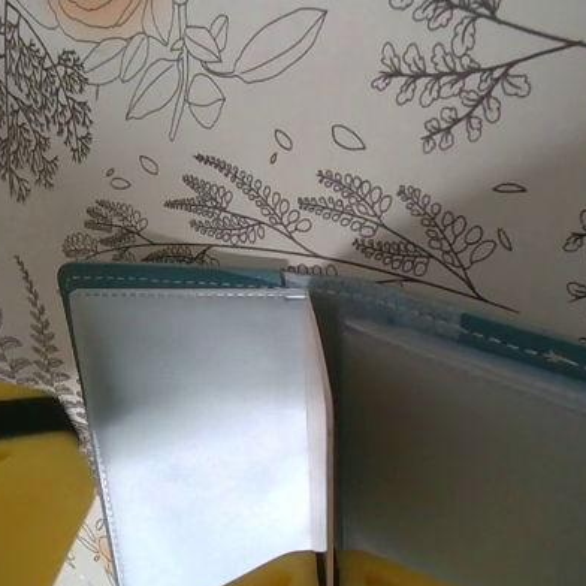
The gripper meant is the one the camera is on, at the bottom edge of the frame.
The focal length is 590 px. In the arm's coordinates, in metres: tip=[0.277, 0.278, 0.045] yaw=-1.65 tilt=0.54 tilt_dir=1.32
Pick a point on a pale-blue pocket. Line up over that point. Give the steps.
Pale-blue pocket: at (510, 492)
Spot straight below the gripper: (400, 490)
Offset right in the image ≈ 0.021 m
Offset up in the image ≈ 0.008 m
Image right, in the arm's axes = (cos(yaw), sin(yaw)) = (cos(-1.65), sin(-1.65)) = (-0.079, -0.997)
Image up, in the arm's axes = (-sin(yaw), cos(yaw)) = (0.997, -0.079)
Move = offset right × image right + offset up × image up = 0.021 × (-0.079, -0.997) + 0.008 × (0.997, -0.079) = (0.006, -0.022) m
Target = tip + move = (0.277, 0.278) + (0.006, -0.022) = (0.283, 0.256) m
Distance to move = √(0.006² + (-0.022)²) = 0.023 m
Lined up before the move (within 0.02 m)? 0.023 ≥ 0.02, so no
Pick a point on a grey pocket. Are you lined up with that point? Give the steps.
Grey pocket: at (196, 449)
Spot straight below the gripper: (400, 490)
Offset right in the image ≈ -0.053 m
Offset up in the image ≈ -0.004 m
Image right, in the arm's axes = (cos(yaw), sin(yaw)) = (cos(-1.65), sin(-1.65)) = (-0.079, -0.997)
Image up, in the arm's axes = (-sin(yaw), cos(yaw)) = (0.997, -0.079)
Move = offset right × image right + offset up × image up = -0.053 × (-0.079, -0.997) + (-0.004) × (0.997, -0.079) = (0.000, 0.053) m
Target = tip + move = (0.277, 0.278) + (0.000, 0.053) = (0.277, 0.331) m
Distance to move = √(0.000² + 0.053²) = 0.053 m
Lined up (within 0.02 m)? 0.053 ≥ 0.02, so no
